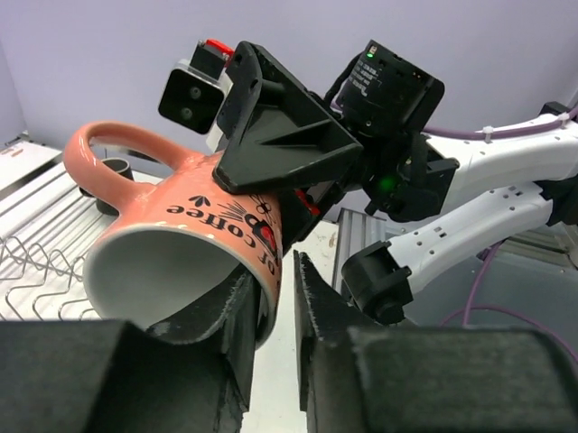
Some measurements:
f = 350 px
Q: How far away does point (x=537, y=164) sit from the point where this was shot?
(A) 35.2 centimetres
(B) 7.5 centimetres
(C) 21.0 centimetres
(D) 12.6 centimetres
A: A
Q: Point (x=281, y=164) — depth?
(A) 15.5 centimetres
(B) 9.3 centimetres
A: A
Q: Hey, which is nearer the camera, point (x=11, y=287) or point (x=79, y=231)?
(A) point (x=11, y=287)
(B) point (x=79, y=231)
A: A
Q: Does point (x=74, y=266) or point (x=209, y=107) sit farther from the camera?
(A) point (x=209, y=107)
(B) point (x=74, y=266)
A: B
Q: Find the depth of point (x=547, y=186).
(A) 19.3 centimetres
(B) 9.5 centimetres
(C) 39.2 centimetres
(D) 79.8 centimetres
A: C
